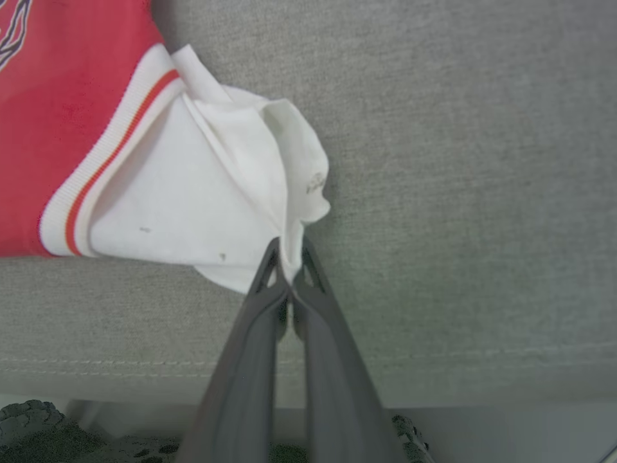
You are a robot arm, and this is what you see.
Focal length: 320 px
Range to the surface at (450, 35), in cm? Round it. 12 cm
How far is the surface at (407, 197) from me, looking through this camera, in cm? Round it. 13 cm
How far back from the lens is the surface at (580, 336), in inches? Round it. 5 in
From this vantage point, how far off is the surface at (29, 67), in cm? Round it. 14 cm
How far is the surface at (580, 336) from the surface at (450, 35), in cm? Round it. 12 cm
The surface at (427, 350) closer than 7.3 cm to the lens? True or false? false
